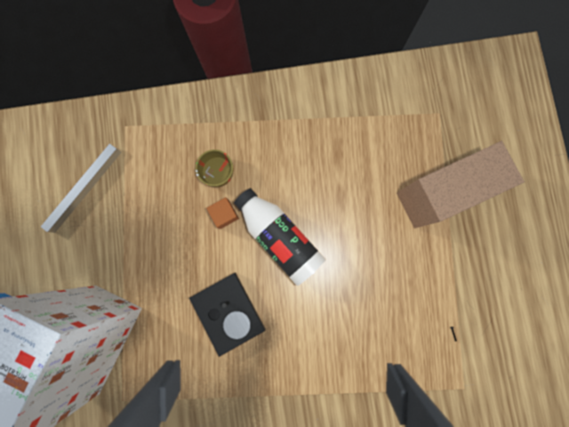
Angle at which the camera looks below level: 83°
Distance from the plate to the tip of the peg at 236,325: 9 millimeters
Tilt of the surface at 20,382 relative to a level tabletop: 0°
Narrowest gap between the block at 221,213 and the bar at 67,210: 151 millimeters
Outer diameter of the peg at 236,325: 33 millimeters
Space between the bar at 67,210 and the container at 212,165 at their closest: 114 millimeters
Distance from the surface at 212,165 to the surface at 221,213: 75 millimeters
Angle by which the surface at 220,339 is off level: 0°
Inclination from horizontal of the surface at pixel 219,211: 0°
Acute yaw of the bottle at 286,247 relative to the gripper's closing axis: 47°
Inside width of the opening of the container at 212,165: 45 millimeters
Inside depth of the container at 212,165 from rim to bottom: 23 millimeters
